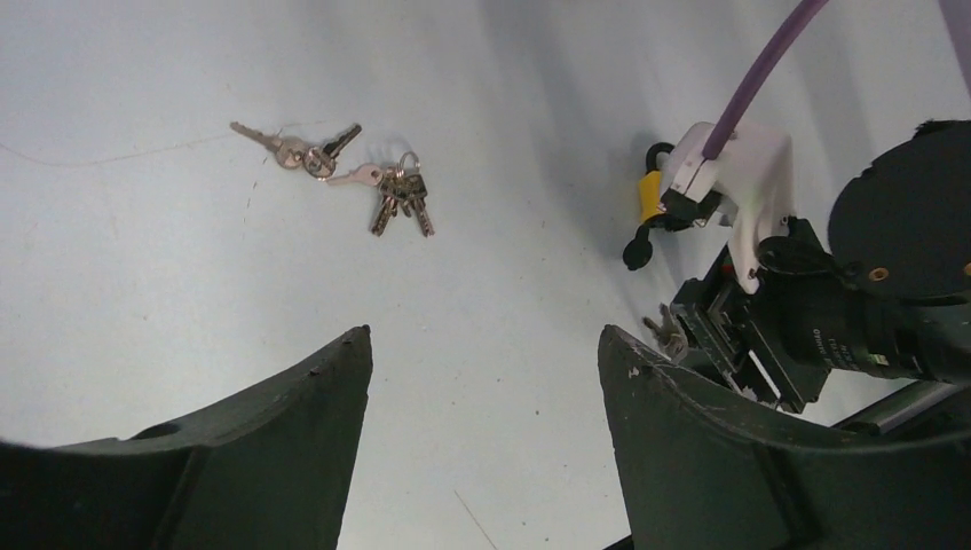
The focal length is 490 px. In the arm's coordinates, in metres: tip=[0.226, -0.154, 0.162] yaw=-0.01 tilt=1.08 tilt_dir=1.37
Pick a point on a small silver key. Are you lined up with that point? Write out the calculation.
Small silver key: at (287, 148)
Spot straight below the gripper: (397, 352)
Gap right in the image: about -0.069 m
Gap up in the image: about 0.117 m
Image right, in the arm's axes = (cos(yaw), sin(yaw)) = (cos(-0.01), sin(-0.01)) = (1.000, -0.010)
Image up, in the arm's axes = (-sin(yaw), cos(yaw)) = (0.010, 1.000)
Move = gap right * image right + gap up * image up = -0.069 * (1.000, -0.010) + 0.117 * (0.010, 1.000) = (-0.068, 0.118) m
Target = tip + move = (0.226, -0.154) + (-0.068, 0.118) = (0.158, -0.036) m
Distance to move = sqrt((-0.068)^2 + 0.118^2) = 0.136 m
Lined up (within 0.02 m)? 0.136 >= 0.02, so no
